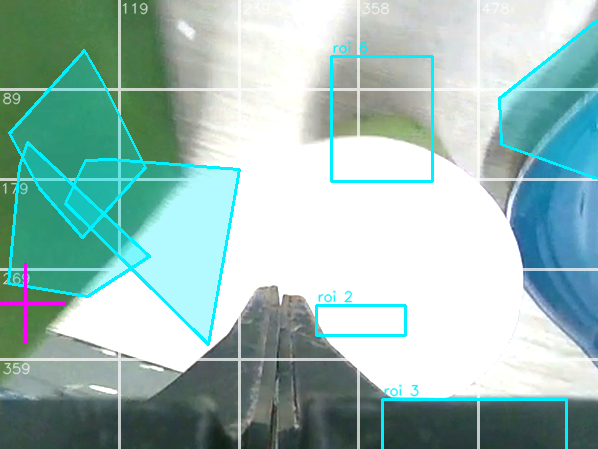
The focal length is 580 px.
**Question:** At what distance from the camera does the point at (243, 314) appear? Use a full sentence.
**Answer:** The point at (243, 314) lies at roughly 125mm from the camera.

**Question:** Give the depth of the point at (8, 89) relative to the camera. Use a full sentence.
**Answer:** The distance from the camera to the point at (8, 89) comes out to 163mm.

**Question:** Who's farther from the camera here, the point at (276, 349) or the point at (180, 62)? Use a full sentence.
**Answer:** Seen from the camera, of the point at (276, 349) and the point at (180, 62) the further one is the point at (180, 62).

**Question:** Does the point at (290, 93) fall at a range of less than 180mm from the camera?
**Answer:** nope

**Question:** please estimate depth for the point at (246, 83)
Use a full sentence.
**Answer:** In camera coordinates, the point at (246, 83) has a depth of 268mm.

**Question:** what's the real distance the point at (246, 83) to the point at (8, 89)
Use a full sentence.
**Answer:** A straight line from the point at (246, 83) to the point at (8, 89) would be 123mm long.

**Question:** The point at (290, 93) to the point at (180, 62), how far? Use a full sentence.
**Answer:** From the point at (290, 93) to the point at (180, 62) it is 54mm.

